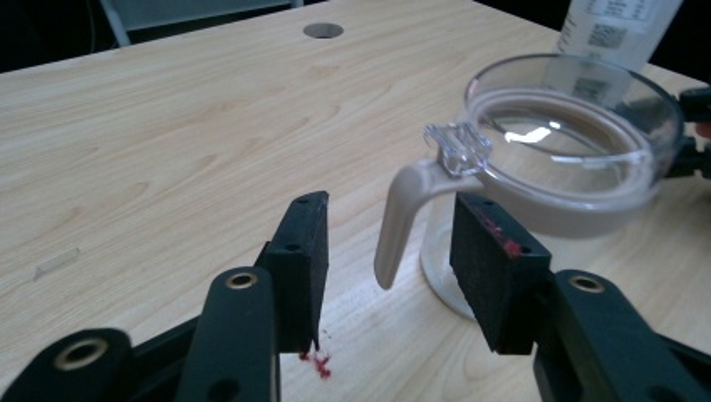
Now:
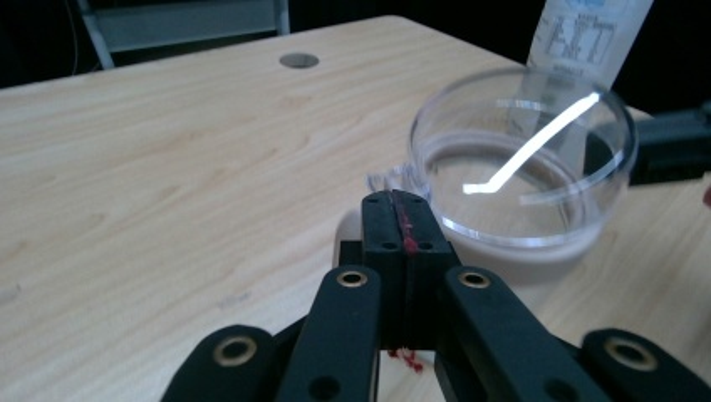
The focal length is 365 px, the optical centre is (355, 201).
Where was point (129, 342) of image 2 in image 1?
[184, 300]
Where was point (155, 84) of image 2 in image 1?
[182, 57]
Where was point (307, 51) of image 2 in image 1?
[330, 20]
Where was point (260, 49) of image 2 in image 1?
[283, 20]
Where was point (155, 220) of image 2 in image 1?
[196, 187]
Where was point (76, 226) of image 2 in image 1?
[122, 194]
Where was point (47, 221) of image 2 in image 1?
[96, 190]
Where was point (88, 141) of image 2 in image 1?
[124, 113]
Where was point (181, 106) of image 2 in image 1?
[211, 78]
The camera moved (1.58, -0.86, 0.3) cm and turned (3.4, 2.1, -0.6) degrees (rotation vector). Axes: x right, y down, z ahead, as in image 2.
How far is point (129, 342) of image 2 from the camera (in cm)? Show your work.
Same point in image 1: (184, 300)
Lens distortion: small
With the camera's turn undone = (184, 300) rotated by (-3.4, -2.1, 0.6) degrees = (163, 324)
Parallax in x = 163 - 129 = 34 px
Pixels from centre = 163 - 355 = -192 px
Depth = (focal length * move right - pixels from centre * move ahead) / parallax = (365 * 1.58 - (-192) * 0.3) / 34 = (576.7 - (-57.6)) / 34 = 634.3 / 34 = 18.7 cm
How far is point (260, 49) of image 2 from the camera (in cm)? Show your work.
Same point in image 1: (283, 20)
Lens distortion: small
With the camera's turn undone = (283, 20) rotated by (-3.4, -2.1, 0.6) degrees = (273, 44)
Parallax in x = 273 - 260 = 13 px
Pixels from centre = 273 - 355 = -82 px
Depth = (focal length * move right - pixels from centre * move ahead) / parallax = (365 * 1.58 - (-82) * 0.3) / 13 = (576.7 - (-24.6)) / 13 = 601.3 / 13 = 46.3 cm
